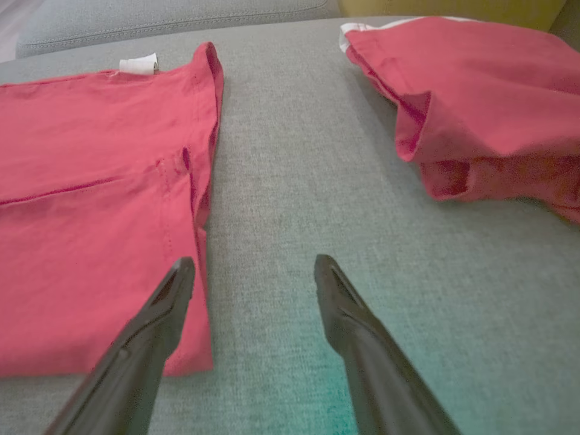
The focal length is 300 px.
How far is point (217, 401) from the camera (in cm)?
11.2
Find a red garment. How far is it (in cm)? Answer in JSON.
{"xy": [44, 188], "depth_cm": 16.1}
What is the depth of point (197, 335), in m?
0.114
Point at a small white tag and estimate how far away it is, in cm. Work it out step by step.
Location: (143, 65)
Opposite edges: (120, 70), (157, 63)
Size in pixels = sqrt((157 - 120)^2 + (70 - 63)^2) = 38 px
Actual size: about 3.0 cm
Depth = focal length * actual size / size in pixels = 300 * 3.0 / 38 = 23.7 cm
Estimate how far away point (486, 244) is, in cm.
14.0
